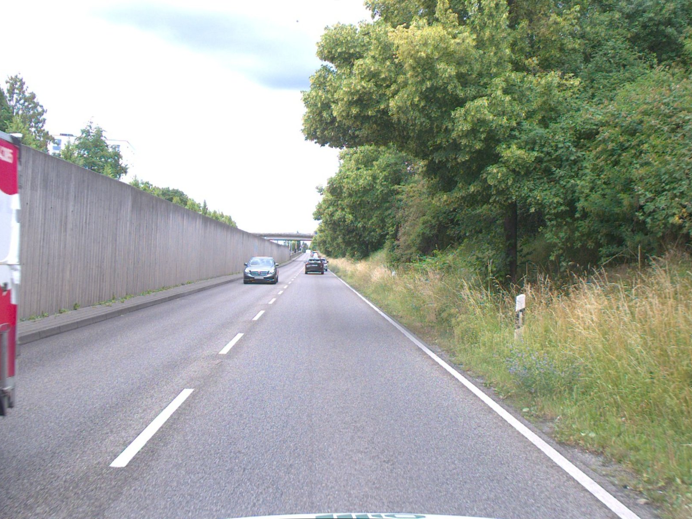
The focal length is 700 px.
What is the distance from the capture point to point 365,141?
15.8 m

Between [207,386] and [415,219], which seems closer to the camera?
[207,386]

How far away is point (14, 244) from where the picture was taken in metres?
5.41

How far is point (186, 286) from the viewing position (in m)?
29.7

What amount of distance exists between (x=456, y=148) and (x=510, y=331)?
4.52 meters

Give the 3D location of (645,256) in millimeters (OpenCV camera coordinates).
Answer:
(4937, -51, 11620)

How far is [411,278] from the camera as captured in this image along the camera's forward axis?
23.8 m

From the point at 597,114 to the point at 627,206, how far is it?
2264mm

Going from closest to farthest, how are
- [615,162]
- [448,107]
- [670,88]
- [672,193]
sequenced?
[672,193]
[615,162]
[670,88]
[448,107]

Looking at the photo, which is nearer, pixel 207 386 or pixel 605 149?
pixel 207 386

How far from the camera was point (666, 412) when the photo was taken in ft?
20.5

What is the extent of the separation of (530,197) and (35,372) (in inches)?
372

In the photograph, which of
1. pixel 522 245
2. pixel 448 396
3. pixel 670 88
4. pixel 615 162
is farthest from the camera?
pixel 522 245

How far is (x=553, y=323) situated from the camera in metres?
9.37

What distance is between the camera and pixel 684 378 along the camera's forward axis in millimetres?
6204

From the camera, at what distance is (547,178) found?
1270 centimetres

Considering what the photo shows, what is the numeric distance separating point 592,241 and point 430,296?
7.20 metres

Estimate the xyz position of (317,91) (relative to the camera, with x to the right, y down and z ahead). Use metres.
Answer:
(-0.65, -3.66, 15.98)

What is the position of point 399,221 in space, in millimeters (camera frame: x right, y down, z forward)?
(2620, -1783, 34158)

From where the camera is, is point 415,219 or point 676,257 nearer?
point 676,257

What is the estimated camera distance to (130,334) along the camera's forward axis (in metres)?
13.7

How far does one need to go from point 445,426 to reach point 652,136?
7048mm

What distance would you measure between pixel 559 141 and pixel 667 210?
112 inches
